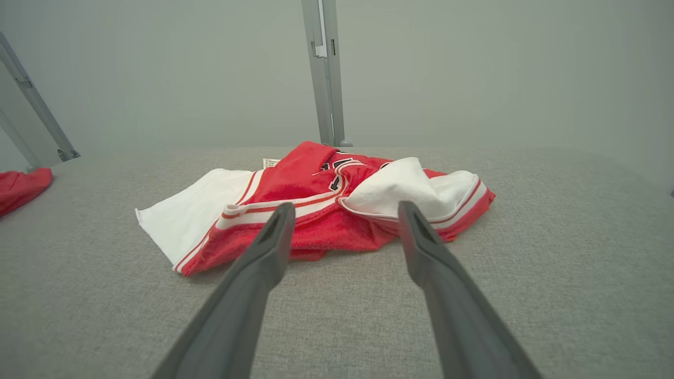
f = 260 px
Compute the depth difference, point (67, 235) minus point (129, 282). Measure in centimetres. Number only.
6.2
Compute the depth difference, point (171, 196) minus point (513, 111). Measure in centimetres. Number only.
-29.7
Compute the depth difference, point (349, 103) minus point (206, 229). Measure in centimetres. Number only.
43.7
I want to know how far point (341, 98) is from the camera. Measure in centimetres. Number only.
69.0
